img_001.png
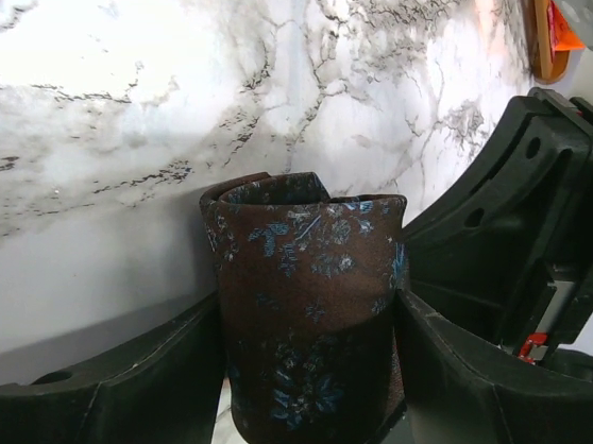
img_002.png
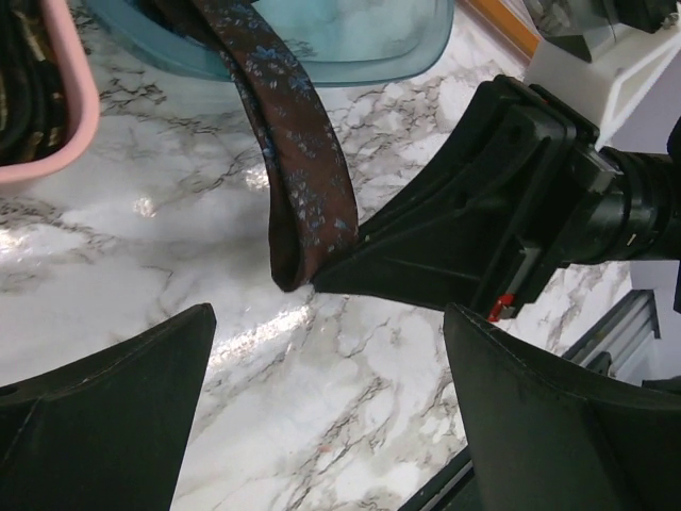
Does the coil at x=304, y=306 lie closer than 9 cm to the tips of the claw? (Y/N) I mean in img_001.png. Y.
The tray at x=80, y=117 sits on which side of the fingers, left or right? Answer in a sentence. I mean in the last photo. The tray at x=80, y=117 lies to the gripper's left.
